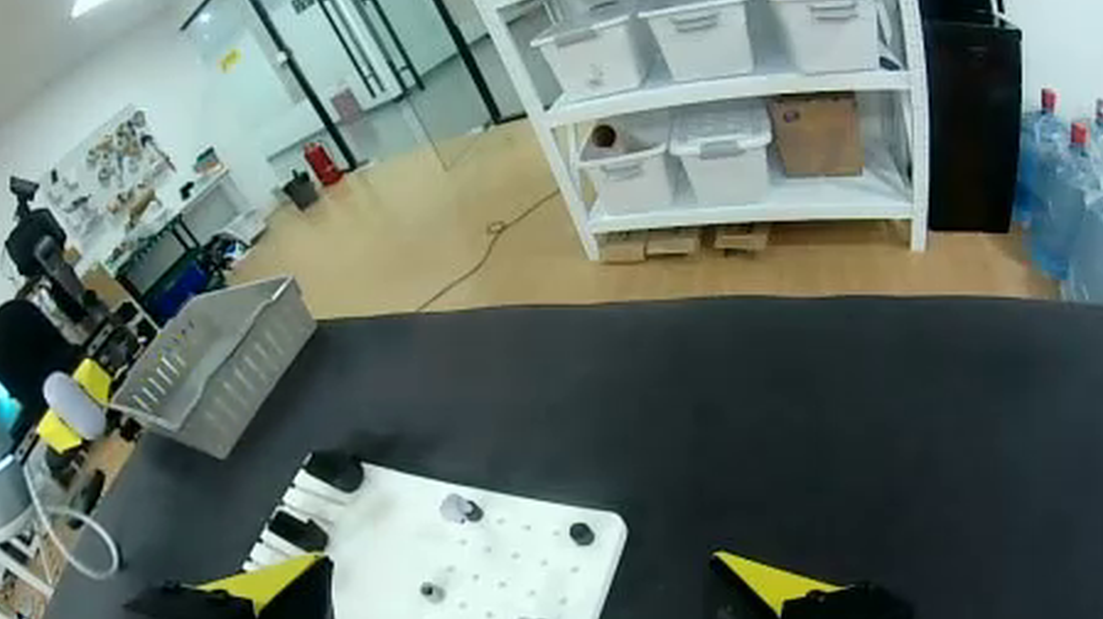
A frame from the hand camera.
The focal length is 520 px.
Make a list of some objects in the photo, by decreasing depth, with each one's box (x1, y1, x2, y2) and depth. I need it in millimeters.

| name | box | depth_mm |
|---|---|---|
| white storage bin | [577, 128, 678, 214] | 1538 |
| white storage bin | [668, 101, 771, 206] | 1352 |
| cardboard box | [769, 93, 865, 177] | 1308 |
| white metal shelf | [590, 155, 914, 233] | 1295 |
| white storage bin | [531, 0, 651, 96] | 1245 |
| white metal shelf | [545, 47, 914, 128] | 1095 |
| gray plastic basket | [111, 278, 317, 459] | 535 |

